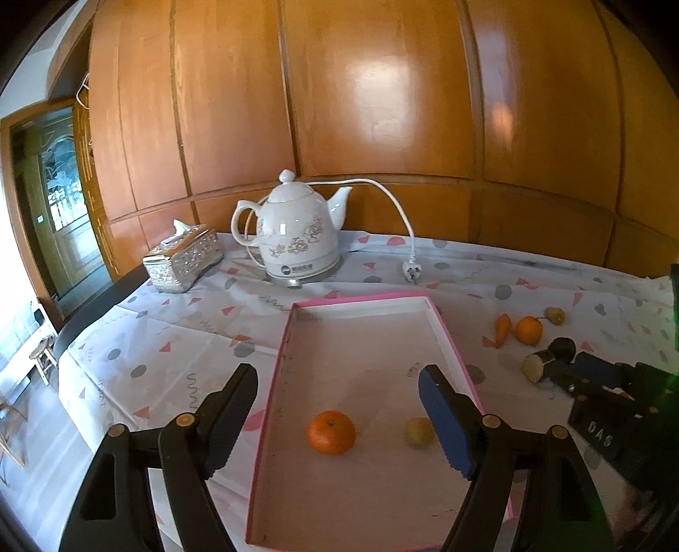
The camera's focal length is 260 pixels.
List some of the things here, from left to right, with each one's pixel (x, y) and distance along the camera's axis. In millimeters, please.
- silver tissue box: [174, 266]; 462 mm
- white electric kettle: [296, 238]; 417 mm
- orange fruit: [330, 432]; 183 mm
- pink-rimmed white tray: [362, 358]; 292 mm
- white power plug: [412, 270]; 431 mm
- round beige fruit: [419, 431]; 187 mm
- carrot: [503, 325]; 297 mm
- orange fruit: [528, 331]; 270 mm
- round beige fruit: [556, 316]; 296 mm

